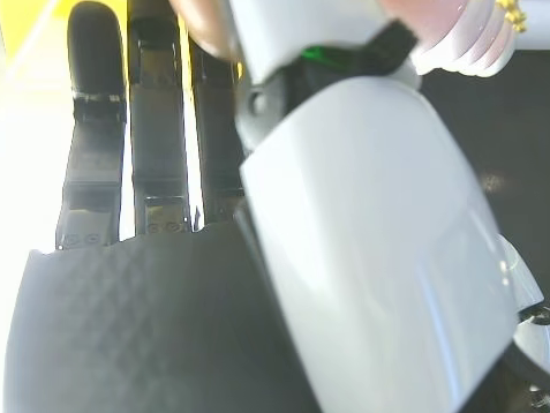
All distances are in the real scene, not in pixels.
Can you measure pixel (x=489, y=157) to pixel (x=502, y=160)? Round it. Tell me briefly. About 2 centimetres apart.
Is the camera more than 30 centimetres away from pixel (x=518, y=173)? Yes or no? yes
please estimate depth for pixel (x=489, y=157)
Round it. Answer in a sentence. It's 62 centimetres away.
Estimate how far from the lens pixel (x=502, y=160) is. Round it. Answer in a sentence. It's 61 centimetres away.
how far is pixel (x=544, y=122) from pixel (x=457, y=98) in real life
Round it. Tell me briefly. Around 15 centimetres.
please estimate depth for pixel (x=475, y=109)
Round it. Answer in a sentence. That's 60 centimetres.
